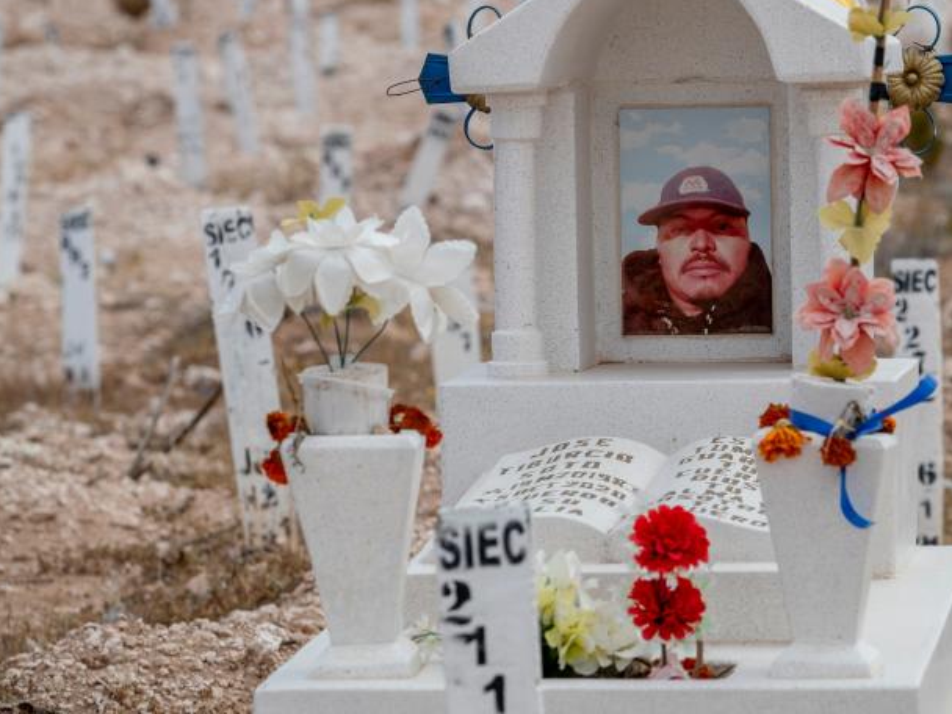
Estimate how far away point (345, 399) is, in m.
4.789
